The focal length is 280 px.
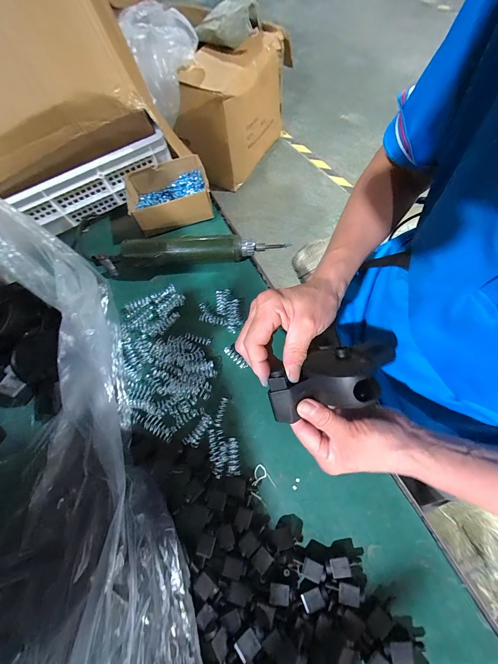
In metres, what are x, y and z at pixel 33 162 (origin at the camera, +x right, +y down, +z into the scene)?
(-0.467, -0.367, 0.600)

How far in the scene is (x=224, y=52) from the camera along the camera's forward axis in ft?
3.263

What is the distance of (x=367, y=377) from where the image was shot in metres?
0.232

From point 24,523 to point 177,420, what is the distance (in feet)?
0.616

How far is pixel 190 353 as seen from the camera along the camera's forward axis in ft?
1.255

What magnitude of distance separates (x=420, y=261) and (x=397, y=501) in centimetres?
26.2

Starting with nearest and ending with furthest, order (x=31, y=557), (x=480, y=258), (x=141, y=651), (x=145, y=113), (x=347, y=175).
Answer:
(x=480, y=258) → (x=141, y=651) → (x=31, y=557) → (x=145, y=113) → (x=347, y=175)

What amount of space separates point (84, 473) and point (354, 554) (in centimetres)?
30.3

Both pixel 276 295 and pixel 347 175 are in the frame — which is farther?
pixel 347 175

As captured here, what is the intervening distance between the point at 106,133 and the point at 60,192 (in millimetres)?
186

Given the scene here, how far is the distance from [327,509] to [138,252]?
1.367 ft

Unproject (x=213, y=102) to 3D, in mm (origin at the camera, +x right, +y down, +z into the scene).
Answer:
(-124, -799, 963)

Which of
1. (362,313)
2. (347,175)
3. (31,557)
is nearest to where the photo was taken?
(31,557)

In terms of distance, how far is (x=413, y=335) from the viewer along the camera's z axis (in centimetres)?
31.3

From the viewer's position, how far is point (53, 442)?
318mm

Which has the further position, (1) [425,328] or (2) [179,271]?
(2) [179,271]

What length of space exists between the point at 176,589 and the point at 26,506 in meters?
0.191

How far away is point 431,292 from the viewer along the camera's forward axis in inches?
10.54

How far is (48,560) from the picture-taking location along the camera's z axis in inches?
10.96

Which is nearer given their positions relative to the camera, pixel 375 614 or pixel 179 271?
pixel 375 614

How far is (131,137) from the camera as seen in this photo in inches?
27.22

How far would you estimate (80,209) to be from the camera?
2.484 ft

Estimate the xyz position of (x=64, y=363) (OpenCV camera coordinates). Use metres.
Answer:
(-0.203, 0.035, 0.304)
